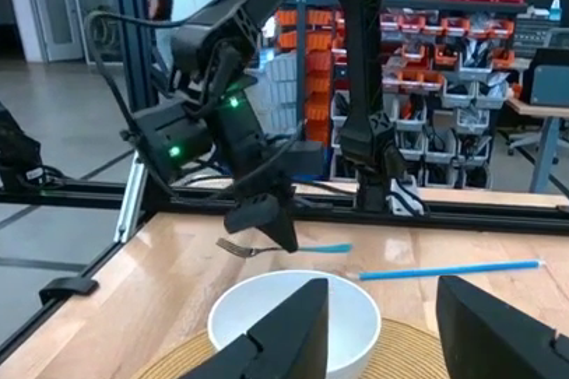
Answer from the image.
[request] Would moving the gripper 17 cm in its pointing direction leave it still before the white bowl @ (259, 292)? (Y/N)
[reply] Y
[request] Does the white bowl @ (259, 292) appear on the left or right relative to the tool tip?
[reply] left
